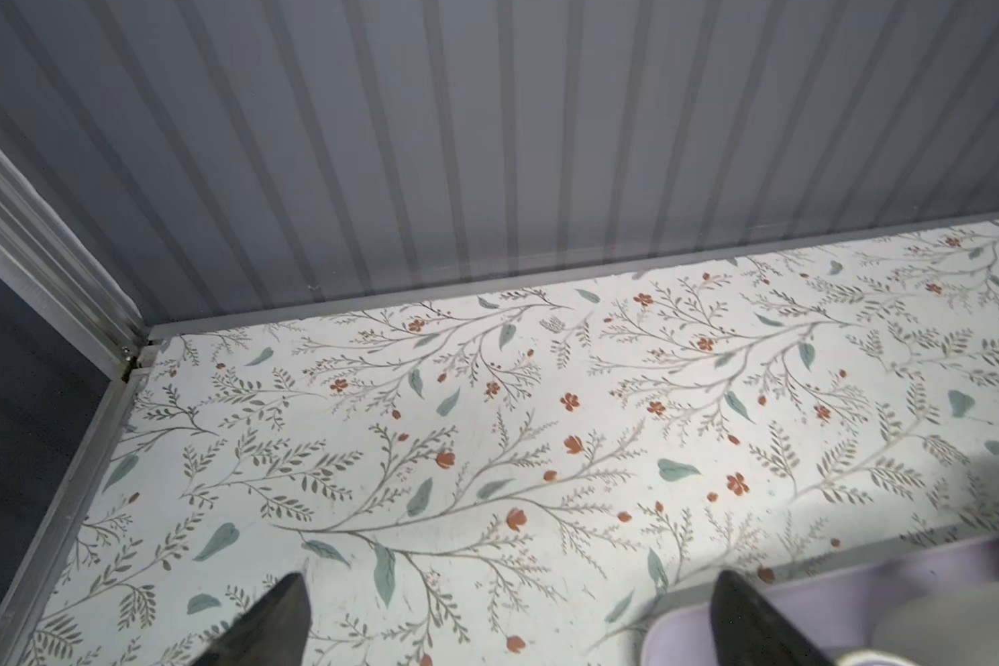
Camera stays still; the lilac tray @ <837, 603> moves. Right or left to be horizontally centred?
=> left
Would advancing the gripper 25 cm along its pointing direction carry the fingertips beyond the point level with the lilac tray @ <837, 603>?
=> yes
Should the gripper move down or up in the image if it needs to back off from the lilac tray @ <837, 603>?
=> up
